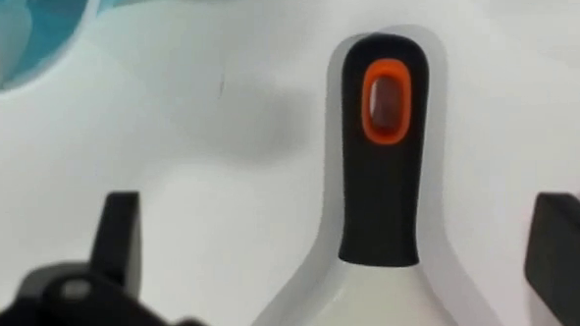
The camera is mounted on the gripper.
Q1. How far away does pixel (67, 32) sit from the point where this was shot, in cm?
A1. Roughly 28.2 cm.

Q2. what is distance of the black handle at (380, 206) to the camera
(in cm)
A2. Roughly 34.6 cm.

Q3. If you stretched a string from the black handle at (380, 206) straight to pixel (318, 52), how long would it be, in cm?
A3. Roughly 7.8 cm.

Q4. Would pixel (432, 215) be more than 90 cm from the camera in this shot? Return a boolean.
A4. False

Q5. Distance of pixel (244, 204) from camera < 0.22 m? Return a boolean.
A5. False

